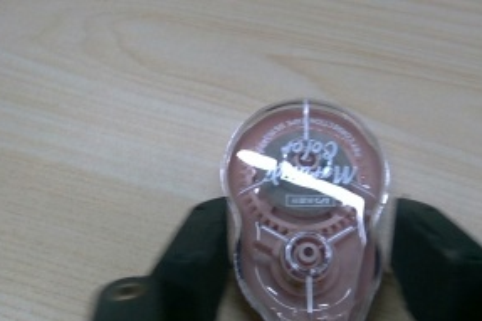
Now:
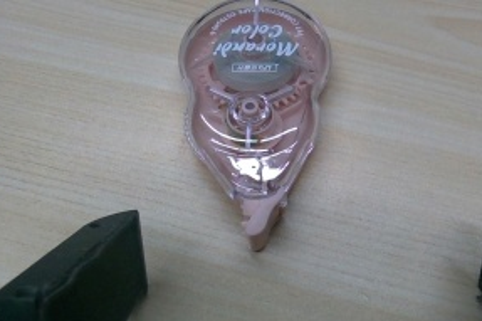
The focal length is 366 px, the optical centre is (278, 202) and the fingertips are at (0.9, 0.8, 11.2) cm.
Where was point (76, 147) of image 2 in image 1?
[111, 275]
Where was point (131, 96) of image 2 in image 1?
[168, 210]
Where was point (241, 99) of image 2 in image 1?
[298, 243]
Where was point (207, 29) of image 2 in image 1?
[253, 143]
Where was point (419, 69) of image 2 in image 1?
[475, 178]
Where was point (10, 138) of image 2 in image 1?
[38, 263]
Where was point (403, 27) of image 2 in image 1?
[456, 122]
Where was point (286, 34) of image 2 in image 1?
[342, 154]
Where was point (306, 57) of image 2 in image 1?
[364, 184]
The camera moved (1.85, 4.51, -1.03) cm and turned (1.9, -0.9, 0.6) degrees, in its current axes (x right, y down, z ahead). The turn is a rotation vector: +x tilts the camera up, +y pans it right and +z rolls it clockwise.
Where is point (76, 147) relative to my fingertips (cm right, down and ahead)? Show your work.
Same point in image 1: (111, 275)
Lens distortion: small
With the camera's turn undone = (111, 275) rotated by (-1.9, 0.9, -0.6) degrees = (118, 289)
Parallax in y = 289 - 147 = 142 px
Pixels from centre = 289 - 202 = 87 px
Depth = (focal length * move down - pixels from centre * move ahead) / parallax = (366 * 4.51 - 87 * (-1.03)) / 142 = (1650.66 - (-89.61)) / 142 = 1740.27 / 142 = 12.3 cm
Right of the camera = (x - centre x) * depth / focal length = (76 - 278) * 12.3 / 366 = -6.8 cm
Down from the camera = (y - centre y) * depth / focal length = (147 - 202) * 12.3 / 366 = -1.8 cm
From the fingertips = (right, down, depth) - fingertips = (-6.8, -1.8, 12.3) - (0.9, 0.8, 11.2) = (-7.7, -2.6, 1.1) cm
Between the fingers? no
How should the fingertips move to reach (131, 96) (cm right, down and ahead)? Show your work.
Same point in image 1: (168, 210)
Lens distortion: small
With the camera's turn undone = (168, 210) rotated by (-1.9, 0.9, -0.6) degrees = (174, 223)
Parallax in y = 223 - 96 = 127 px
Pixels from centre = 223 - 202 = 21 px
Depth = (focal length * move down - pixels from centre * move ahead) / parallax = (366 * 4.51 - 21 * (-1.03)) / 127 = (1650.66 - (-21.63)) / 127 = 1672.29 / 127 = 13.2 cm
Right of the camera = (x - centre x) * depth / focal length = (131 - 278) * 13.2 / 366 = -5.3 cm
Down from the camera = (y - centre y) * depth / focal length = (96 - 202) * 13.2 / 366 = -3.8 cm
From the fingertips = (right, down, depth) - fingertips = (-5.3, -3.8, 13.2) - (0.9, 0.8, 11.2) = (-6.2, -4.6, 2.0) cm
Between the fingers? no
